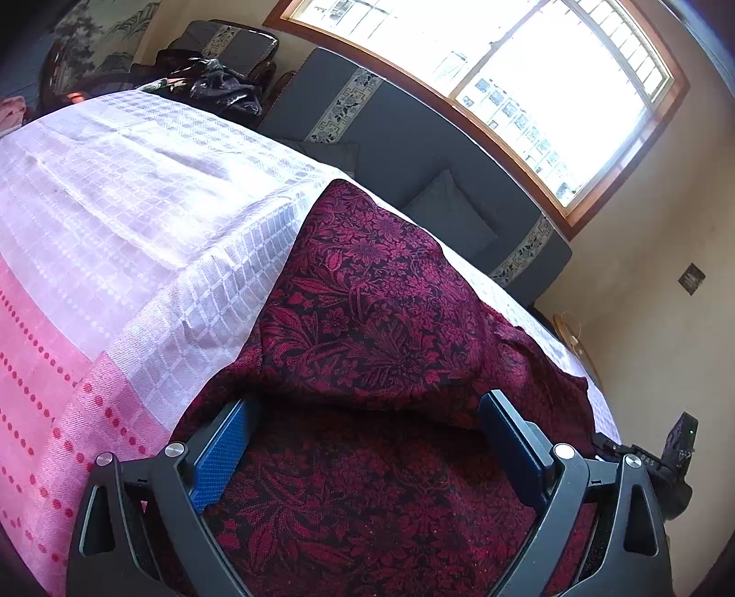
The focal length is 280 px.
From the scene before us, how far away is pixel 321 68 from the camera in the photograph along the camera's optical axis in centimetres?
82.2

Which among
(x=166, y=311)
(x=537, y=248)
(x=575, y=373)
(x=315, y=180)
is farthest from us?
(x=537, y=248)

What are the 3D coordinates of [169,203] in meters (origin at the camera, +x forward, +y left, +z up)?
(0.159, 0.146, 0.078)

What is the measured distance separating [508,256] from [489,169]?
0.42m

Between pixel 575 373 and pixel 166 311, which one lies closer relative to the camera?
pixel 166 311

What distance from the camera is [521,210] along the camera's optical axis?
1087mm

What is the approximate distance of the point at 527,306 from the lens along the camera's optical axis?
4.392ft

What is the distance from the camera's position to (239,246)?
0.14 metres

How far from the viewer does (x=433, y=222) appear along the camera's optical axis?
3.427ft

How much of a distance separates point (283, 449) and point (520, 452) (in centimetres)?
9.5

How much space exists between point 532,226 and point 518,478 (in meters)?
1.35

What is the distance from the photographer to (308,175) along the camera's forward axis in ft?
0.96

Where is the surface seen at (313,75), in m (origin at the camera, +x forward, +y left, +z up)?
(0.836, 0.220, 0.947)

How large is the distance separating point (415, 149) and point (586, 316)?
162.3 cm

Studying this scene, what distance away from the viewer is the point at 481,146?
110.3 centimetres

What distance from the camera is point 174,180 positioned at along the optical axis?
175 mm

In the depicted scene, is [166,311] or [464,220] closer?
[166,311]

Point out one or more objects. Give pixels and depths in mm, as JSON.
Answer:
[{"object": "checked cloth", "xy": [138, 239], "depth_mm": 127}]
